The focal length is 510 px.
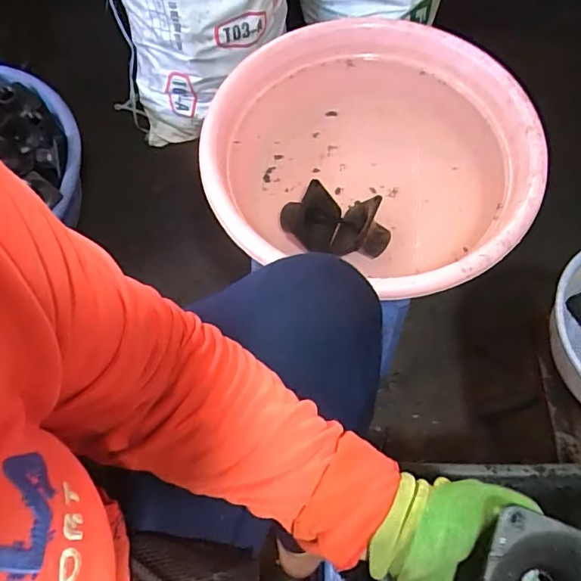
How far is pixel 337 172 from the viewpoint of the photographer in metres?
0.753

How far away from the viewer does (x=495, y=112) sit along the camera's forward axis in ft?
2.392

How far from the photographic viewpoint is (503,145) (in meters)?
0.709

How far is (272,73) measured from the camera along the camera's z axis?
2.446 feet

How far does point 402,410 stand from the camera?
1.113m

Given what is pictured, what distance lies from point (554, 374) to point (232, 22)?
0.967m

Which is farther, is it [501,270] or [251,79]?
[501,270]

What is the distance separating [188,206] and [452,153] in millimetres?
898

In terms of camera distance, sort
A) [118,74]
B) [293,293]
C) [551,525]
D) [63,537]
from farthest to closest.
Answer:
[118,74] → [293,293] → [551,525] → [63,537]

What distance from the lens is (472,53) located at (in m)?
0.706

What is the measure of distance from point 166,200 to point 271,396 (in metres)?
1.247

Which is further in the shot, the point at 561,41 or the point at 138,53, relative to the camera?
the point at 561,41

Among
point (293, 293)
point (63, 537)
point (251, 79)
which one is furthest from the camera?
point (251, 79)

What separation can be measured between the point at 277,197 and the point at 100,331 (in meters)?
0.515

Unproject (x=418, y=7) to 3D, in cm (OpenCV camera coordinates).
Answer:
(33.6, -74.3, 132.7)

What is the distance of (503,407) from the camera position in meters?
1.003

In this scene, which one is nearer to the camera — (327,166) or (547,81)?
(327,166)

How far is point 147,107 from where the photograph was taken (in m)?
1.339

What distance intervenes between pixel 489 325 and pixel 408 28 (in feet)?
2.674

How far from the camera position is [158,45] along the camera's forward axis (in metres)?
1.183

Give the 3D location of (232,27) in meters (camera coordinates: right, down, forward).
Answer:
(-0.130, -0.589, 1.133)

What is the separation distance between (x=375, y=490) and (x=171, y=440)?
0.139m

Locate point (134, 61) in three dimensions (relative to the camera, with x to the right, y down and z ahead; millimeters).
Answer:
(-398, -583, 1289)
